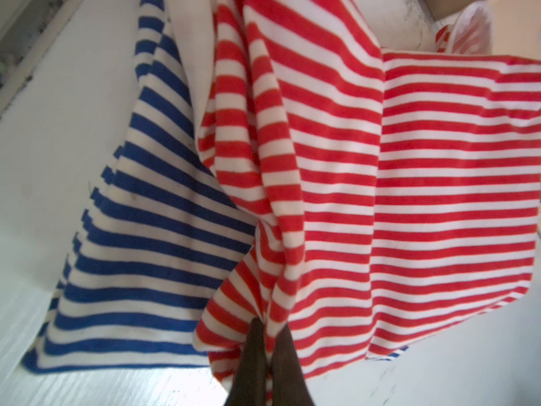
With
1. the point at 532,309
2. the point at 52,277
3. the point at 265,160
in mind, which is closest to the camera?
the point at 265,160

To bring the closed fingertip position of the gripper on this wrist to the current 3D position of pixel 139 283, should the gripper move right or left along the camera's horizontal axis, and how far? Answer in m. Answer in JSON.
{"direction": "left", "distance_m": 0.049}

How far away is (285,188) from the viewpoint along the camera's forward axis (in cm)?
7.6

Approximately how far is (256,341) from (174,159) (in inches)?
2.71

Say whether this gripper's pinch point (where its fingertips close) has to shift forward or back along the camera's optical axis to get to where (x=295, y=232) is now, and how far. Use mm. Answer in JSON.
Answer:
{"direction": "back", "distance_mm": 18}

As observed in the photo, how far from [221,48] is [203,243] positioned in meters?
0.071

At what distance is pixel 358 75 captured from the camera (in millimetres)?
108

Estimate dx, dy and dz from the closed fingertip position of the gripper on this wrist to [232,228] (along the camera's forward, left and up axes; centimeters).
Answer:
(0.8, 1.6, 3.9)

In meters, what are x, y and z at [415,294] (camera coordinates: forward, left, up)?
(0.131, -0.084, -0.049)

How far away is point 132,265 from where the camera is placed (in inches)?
3.37

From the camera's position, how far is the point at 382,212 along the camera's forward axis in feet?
0.418

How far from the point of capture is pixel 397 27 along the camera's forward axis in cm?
16.8

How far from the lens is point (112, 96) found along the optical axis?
0.099 metres

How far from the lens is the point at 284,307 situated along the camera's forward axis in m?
0.078

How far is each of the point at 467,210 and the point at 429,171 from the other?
1.36 inches

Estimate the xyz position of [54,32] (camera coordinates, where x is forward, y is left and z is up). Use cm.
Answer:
(9.0, 8.7, 6.4)

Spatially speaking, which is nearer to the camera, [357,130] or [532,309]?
[357,130]

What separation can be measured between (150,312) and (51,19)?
5.11 inches

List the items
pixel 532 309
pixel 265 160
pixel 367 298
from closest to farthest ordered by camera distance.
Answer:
pixel 265 160, pixel 367 298, pixel 532 309

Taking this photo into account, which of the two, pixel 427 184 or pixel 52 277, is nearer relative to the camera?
pixel 52 277

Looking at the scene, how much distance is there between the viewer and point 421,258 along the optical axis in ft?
0.422

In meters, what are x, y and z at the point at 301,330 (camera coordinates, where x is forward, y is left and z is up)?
(0.102, -0.014, -0.053)

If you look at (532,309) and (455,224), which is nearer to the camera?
(455,224)

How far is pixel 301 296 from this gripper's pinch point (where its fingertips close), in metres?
0.020

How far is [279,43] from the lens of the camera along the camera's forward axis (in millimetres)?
84

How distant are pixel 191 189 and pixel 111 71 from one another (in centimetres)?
6.1

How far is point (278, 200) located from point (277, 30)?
59mm
